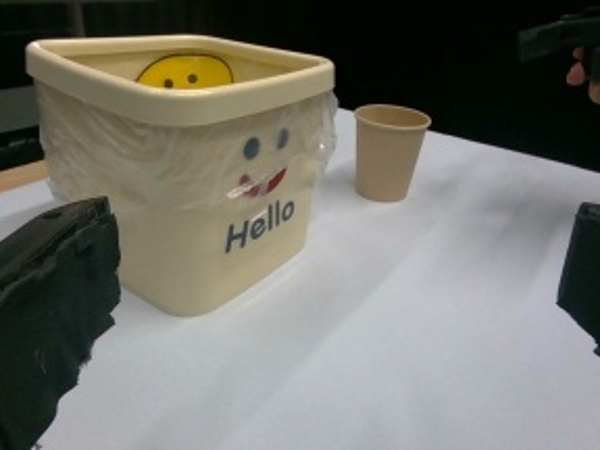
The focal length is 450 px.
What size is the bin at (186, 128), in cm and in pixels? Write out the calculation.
Physical size ≈ 18.4 cm
Edge pixels: (51, 176), (319, 176)
Apparent size = 319 - 51 = 268 px
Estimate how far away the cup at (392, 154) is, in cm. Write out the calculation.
Physical size ≈ 10.2 cm
Edge pixels: (392, 105), (392, 201)
Apparent size = 201 - 105 = 96 px
Distance from the camera = focal length × physical size / apparent size = 450 × 10.2 / 96 = 47.8 cm
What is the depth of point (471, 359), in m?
0.272
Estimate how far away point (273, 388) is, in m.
0.245
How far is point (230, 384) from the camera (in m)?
0.245
